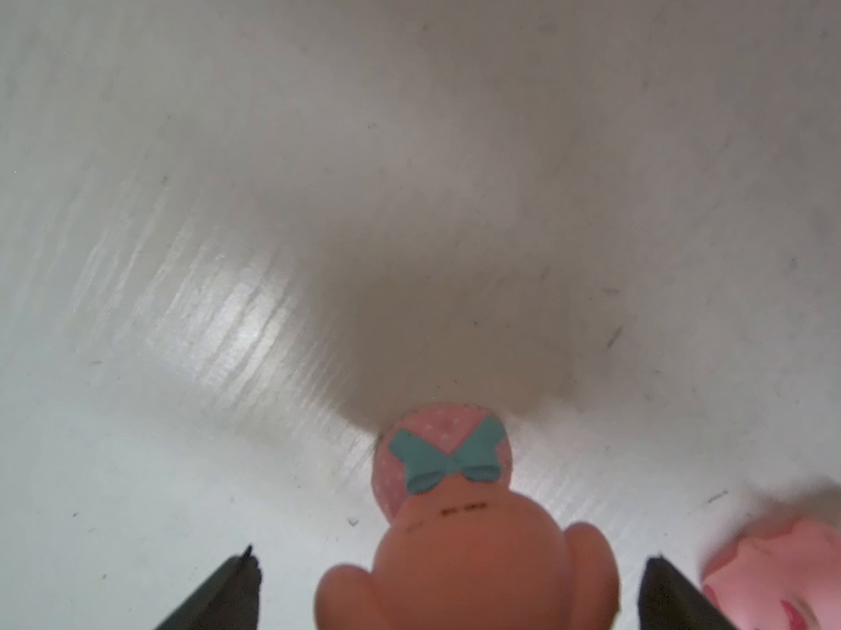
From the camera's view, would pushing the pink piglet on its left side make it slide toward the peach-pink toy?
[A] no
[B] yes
[A] no

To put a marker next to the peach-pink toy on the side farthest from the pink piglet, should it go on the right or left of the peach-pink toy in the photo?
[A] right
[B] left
[B] left

